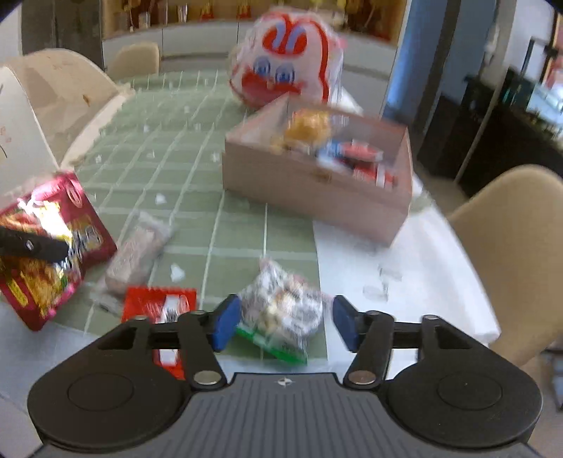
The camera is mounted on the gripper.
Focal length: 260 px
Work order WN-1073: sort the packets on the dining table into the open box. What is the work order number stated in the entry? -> The work order number is WN-1073.
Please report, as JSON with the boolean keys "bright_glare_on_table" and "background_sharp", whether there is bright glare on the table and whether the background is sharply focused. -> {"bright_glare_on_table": true, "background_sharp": false}
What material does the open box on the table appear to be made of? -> The open box appears to be made of cardboard.
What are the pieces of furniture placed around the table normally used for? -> Sitting on
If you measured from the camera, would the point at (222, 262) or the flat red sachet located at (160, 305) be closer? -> the flat red sachet located at (160, 305)
